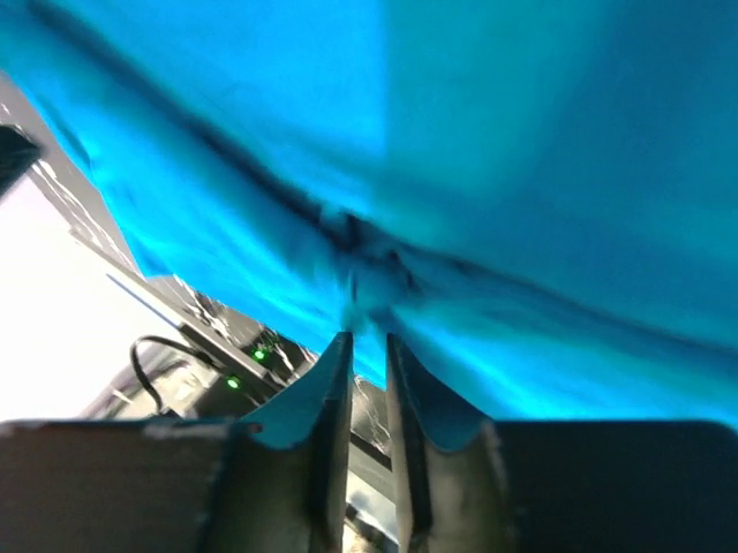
How far does the camera sit from the point at (341, 30)? (in centimetres) -> approximately 8.4 cm
quick q: the point at (246, 260) farther from cam than the point at (557, 312)? -> yes
Taking the point at (603, 368) as the closer one, how much farther is the point at (110, 69)? (in centimetres) -> approximately 4.3 cm
Verify: the point at (393, 294) has smaller depth from the camera than the point at (143, 269). -> yes
